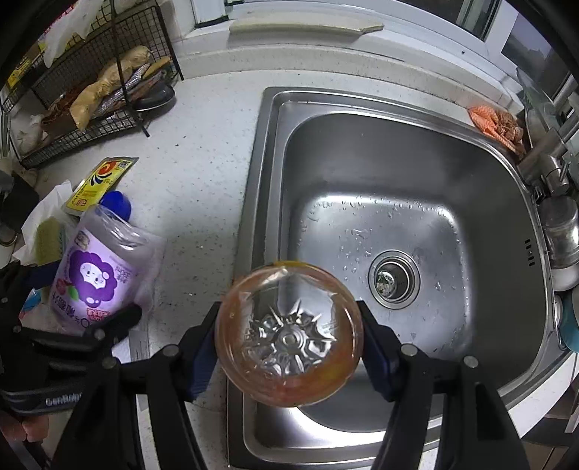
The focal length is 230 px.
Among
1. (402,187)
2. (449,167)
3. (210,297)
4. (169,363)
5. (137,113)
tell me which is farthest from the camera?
(402,187)

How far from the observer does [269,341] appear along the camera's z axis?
8.4 cm

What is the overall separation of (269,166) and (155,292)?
151mm

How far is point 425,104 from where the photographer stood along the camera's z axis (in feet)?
0.847

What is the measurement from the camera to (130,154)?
0.218 metres

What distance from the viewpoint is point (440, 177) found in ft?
1.071

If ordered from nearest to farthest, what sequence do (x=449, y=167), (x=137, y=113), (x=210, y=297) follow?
(x=210, y=297), (x=137, y=113), (x=449, y=167)

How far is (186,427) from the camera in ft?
0.129

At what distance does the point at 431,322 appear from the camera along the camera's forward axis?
32.8 cm

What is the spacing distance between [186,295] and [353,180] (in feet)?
1.017

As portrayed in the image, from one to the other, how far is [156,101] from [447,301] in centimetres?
55.8

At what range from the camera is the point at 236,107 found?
0.241 metres

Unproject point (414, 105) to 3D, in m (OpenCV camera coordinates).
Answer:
(0.180, -0.190, 0.252)

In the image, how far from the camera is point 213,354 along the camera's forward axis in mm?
84

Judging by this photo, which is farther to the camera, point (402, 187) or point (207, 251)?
point (402, 187)

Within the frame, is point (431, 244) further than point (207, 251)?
Yes

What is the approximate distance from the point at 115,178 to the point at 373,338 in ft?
0.895

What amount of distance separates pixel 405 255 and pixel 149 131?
1.478ft

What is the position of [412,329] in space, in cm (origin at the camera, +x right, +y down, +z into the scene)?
(21.4, 16.2, 32.7)

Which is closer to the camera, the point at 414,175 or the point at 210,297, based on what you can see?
the point at 210,297

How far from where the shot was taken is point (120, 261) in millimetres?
119

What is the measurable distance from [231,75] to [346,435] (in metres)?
0.445

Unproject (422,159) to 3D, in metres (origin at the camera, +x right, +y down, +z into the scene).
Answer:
(0.208, -0.122, 0.299)
